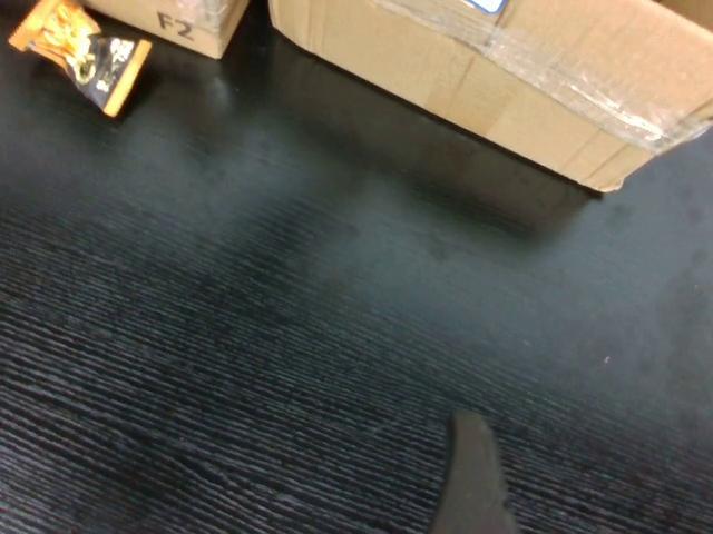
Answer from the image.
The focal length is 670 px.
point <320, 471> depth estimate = 0.448 metres
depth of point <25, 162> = 0.468 metres
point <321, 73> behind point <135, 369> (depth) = 0.071 metres
